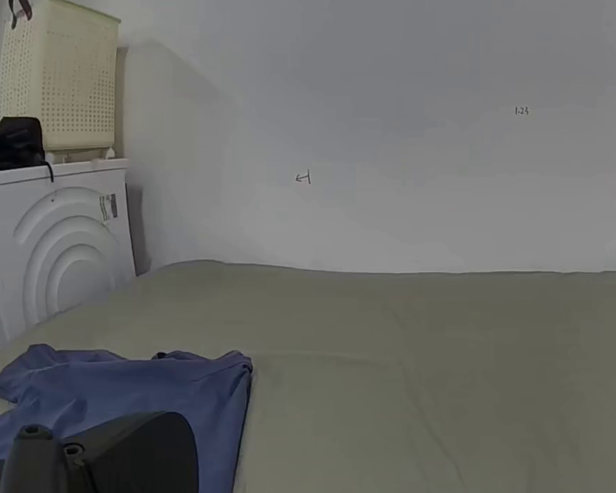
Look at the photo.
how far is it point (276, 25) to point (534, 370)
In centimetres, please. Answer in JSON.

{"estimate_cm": 114.5}

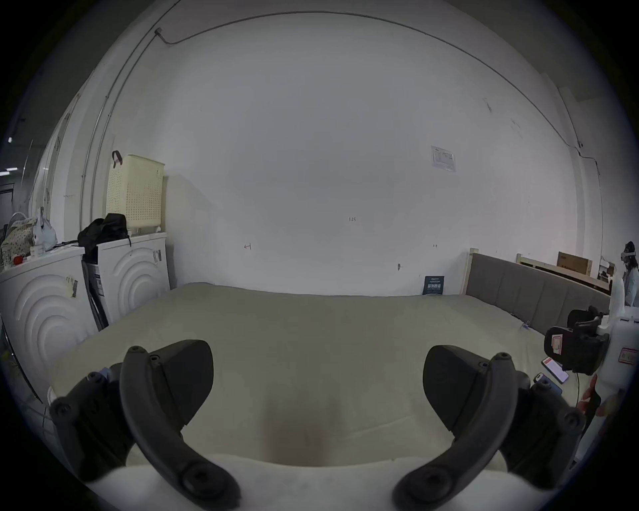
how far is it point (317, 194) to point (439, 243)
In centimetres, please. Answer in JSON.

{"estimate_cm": 89.2}

